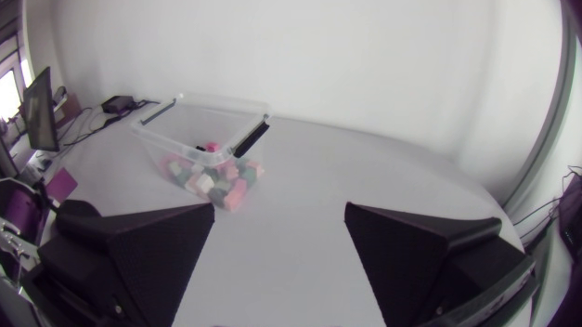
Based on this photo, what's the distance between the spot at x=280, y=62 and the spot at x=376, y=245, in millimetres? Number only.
640

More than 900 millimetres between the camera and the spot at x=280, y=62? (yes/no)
No

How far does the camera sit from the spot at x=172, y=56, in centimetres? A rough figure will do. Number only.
69

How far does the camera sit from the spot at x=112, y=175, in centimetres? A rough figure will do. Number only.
48

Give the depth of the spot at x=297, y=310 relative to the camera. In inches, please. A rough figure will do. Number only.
11

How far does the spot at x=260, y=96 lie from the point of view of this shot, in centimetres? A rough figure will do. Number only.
71

